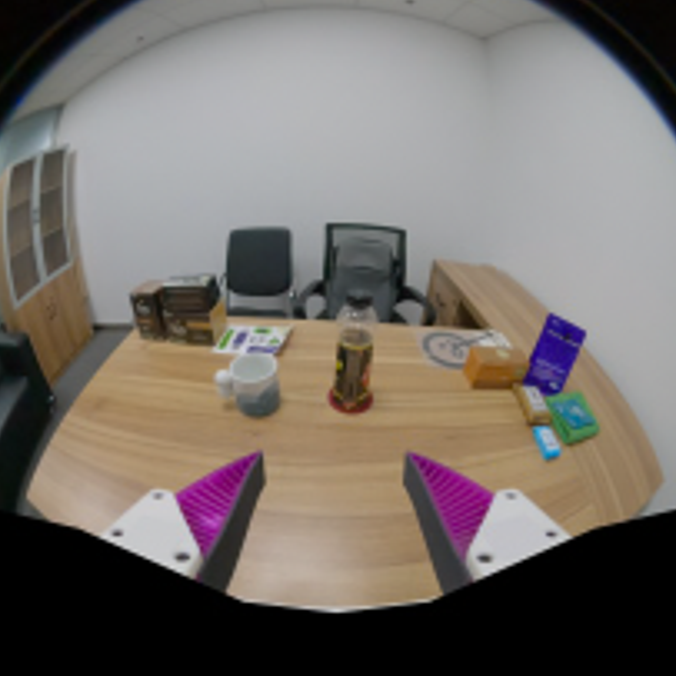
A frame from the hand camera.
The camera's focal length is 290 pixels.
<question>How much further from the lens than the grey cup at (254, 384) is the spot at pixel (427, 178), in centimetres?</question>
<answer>roughly 108.6 centimeters</answer>
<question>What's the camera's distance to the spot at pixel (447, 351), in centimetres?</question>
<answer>roughly 74.7 centimeters</answer>
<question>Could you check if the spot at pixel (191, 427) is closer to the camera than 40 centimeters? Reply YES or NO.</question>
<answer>NO</answer>
